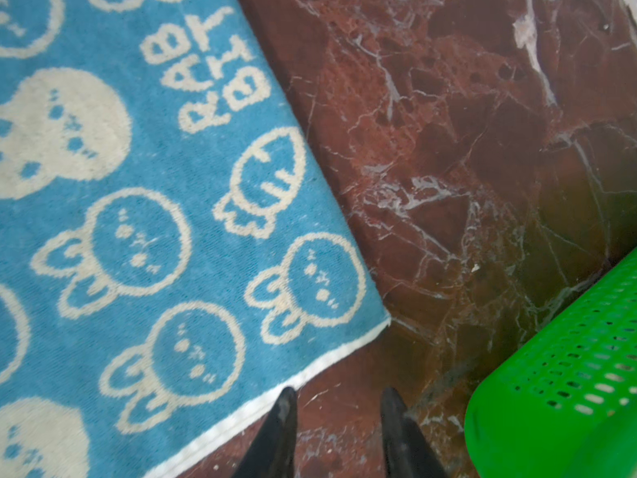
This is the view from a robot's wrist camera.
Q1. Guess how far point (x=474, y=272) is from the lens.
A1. 18.4 cm

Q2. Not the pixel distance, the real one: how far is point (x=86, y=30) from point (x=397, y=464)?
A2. 21.5 cm

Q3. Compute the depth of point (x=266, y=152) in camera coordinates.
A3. 15.4 cm

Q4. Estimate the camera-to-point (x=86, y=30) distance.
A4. 14.4 cm

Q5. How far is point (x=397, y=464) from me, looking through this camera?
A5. 6.9 cm

